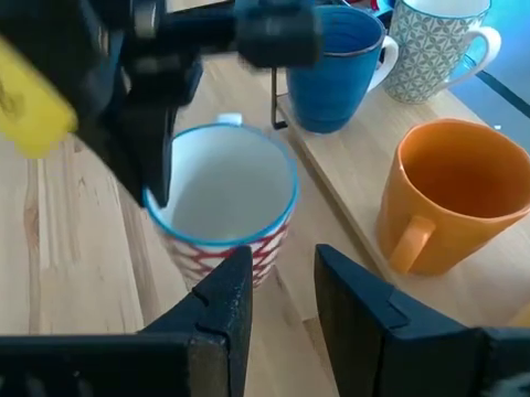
How far forward of the tool tip is the orange mug at (465, 189), along the tool axis?

Roughly 17.0 cm.

Is the orange mug at (465, 189) leftward or rightward of the gripper?

Right.

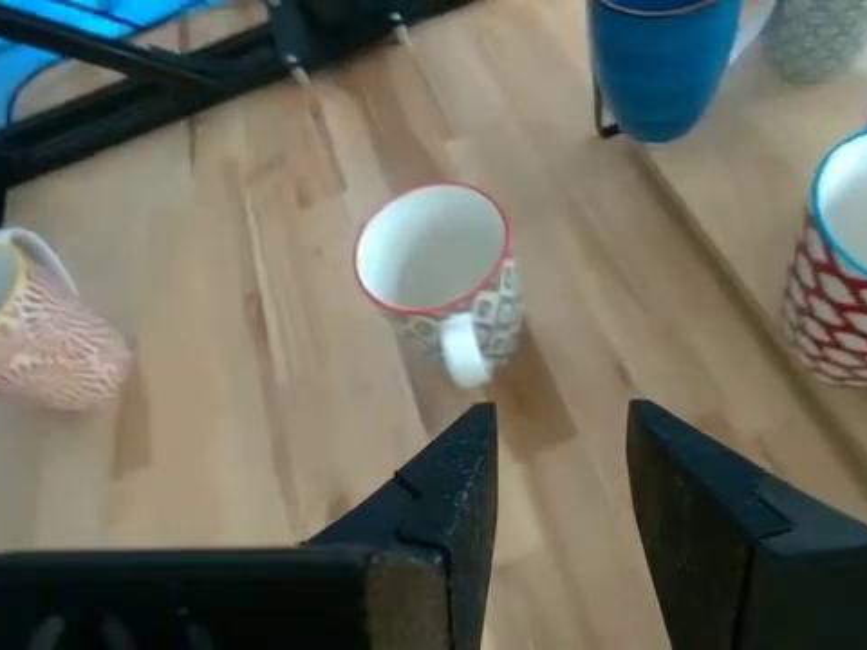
How far forward of the tool tip is the patterned white mug at (441, 269), along the tool axis?

Roughly 25.1 cm.

Is the patterned white mug at (441, 269) leftward or rightward of the gripper?

Left.

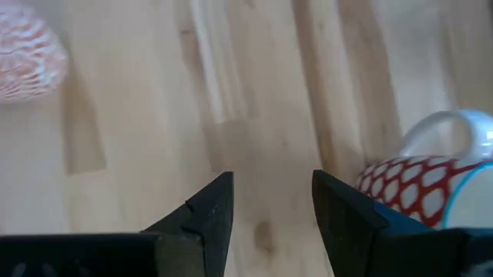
How far forward of the tool tip is the mid-table mug at (417, 188), along the tool axis?

Roughly 3.7 cm.

Is the mid-table mug at (417, 188) leftward or rightward of the gripper?

Right.

